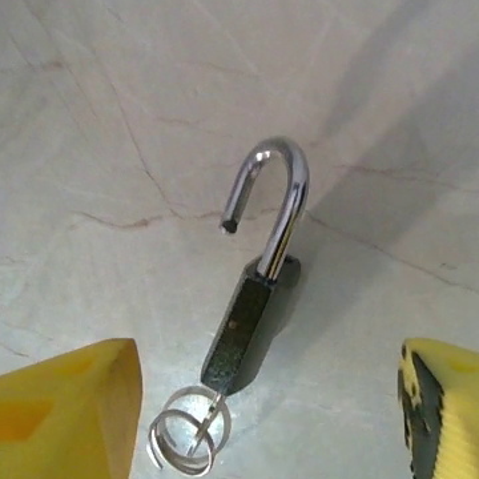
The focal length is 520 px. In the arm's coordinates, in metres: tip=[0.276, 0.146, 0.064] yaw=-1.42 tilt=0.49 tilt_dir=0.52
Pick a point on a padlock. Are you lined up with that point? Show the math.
Padlock: at (250, 317)
Where the gripper would land: (303, 296)
Error right in the image ≈ -0.010 m
Error up in the image ≈ 0.002 m
Image right, in the arm's axes = (cos(yaw), sin(yaw)) = (cos(-1.42), sin(-1.42)) = (0.150, -0.989)
Image up, in the arm's axes = (-sin(yaw), cos(yaw)) = (0.989, 0.150)
Move = error right × image right + error up × image up = -0.010 × (0.150, -0.989) + 0.002 × (0.989, 0.150) = (0.000, 0.010) m
Target = tip + move = (0.276, 0.146) + (0.000, 0.010) = (0.276, 0.156) m
Distance to move = √(0.000² + 0.010²) = 0.010 m
Lined up (within 0.02 m)? 0.010 < 0.02, so yes
